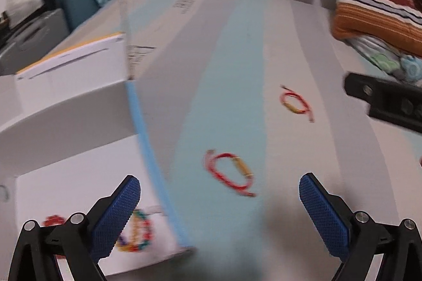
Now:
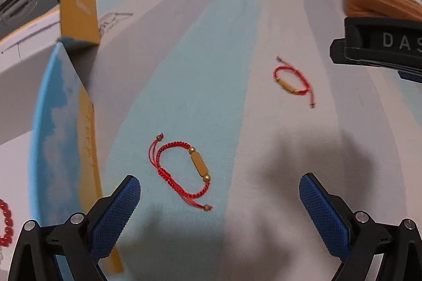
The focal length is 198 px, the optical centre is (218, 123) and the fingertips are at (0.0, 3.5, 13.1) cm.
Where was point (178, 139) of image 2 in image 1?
[226, 152]
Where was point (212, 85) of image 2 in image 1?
[240, 111]
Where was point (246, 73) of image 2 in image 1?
[261, 100]
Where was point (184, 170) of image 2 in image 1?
[233, 171]
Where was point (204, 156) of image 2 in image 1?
[247, 161]
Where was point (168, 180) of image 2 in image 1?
[222, 179]
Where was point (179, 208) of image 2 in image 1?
[232, 197]
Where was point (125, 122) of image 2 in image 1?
[180, 142]
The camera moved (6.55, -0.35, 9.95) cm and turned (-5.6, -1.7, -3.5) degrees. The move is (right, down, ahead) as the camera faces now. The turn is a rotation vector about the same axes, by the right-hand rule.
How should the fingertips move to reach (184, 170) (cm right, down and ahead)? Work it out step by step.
In image 1: (233, 171)
Lens distortion: small
With the camera's turn undone = (233, 171) rotated by (5.6, 1.7, 3.5) degrees = (236, 152)
Parallax in x = 236 - 184 = 52 px
Pixels from centre = 236 - 218 = 18 px
Depth = (focal length · move right - pixels from centre · move ahead) / parallax = (198 · 6.55 - 18 · 9.95) / 52 = (1296.9 - 179.1) / 52 = 1117.8 / 52 = 21.5 cm
Right of the camera ≈ -3.9 cm
Down from the camera ≈ 5.2 cm
Offset = (right, down, depth) - fingertips = (-3.9, 5.2, 21.5) - (0.0, 3.5, 13.1) = (-3.9, 1.7, 8.4) cm
Between the fingers? no
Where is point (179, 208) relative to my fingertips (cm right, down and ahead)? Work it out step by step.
In image 1: (232, 197)
Lens distortion: too large to triangulate
Depth ≈ 19.1 cm
Right of the camera ≈ -4.1 cm
Down from the camera ≈ 8.8 cm
Offset = (right, down, depth) - fingertips = (-4.1, 8.8, 19.1) - (0.0, 3.5, 13.1) = (-4.1, 5.3, 6.0) cm
Between the fingers? no
